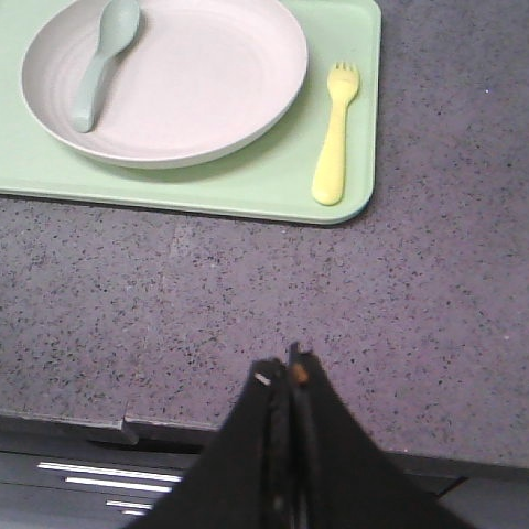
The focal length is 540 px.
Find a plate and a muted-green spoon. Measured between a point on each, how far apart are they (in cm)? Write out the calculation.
Plate: at (212, 71), depth ≈ 45.8 cm
Muted-green spoon: at (117, 28), depth ≈ 48.1 cm
Difference in the image plane ≈ 9.7 cm
Depth difference = 48.1 − 45.8 = 2.3 cm
Distance = √(difference in the image plane² + depth difference²) = √(9.7² + 2.3²) = 10.0 cm
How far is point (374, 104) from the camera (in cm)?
42.7
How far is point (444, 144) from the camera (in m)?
0.411
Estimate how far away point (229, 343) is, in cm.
32.8
